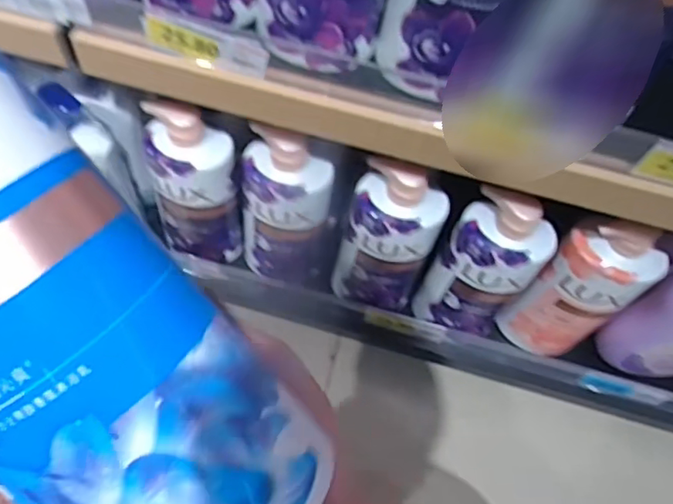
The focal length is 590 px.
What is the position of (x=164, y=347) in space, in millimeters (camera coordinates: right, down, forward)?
(-52, 29, 174)

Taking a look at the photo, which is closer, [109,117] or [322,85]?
[322,85]

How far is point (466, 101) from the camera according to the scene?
1.505ft

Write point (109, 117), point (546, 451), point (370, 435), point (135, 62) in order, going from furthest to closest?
point (546, 451), point (370, 435), point (109, 117), point (135, 62)

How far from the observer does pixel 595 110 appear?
1.329ft

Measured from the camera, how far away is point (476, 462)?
0.903 meters

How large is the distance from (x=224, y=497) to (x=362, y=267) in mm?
487

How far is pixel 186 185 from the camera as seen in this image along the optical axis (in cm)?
59.9

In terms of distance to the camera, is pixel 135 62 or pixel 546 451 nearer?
pixel 135 62

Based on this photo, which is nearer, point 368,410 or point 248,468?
point 248,468

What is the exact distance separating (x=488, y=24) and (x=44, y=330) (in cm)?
38.1

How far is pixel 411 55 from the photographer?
1.435ft

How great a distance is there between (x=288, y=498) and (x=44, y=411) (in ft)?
0.265

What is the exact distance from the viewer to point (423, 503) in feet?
2.377

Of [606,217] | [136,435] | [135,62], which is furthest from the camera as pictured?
[606,217]

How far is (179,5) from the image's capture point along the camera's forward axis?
0.450 metres

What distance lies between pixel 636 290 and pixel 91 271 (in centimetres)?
55.5

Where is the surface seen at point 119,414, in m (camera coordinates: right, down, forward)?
(-0.063, 0.047, 0.167)

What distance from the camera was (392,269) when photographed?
65.1cm

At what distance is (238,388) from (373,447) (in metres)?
0.610

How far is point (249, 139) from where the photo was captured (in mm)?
591

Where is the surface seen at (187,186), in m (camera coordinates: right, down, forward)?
(-0.154, -0.068, 0.601)

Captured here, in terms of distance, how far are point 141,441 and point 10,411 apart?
38 millimetres
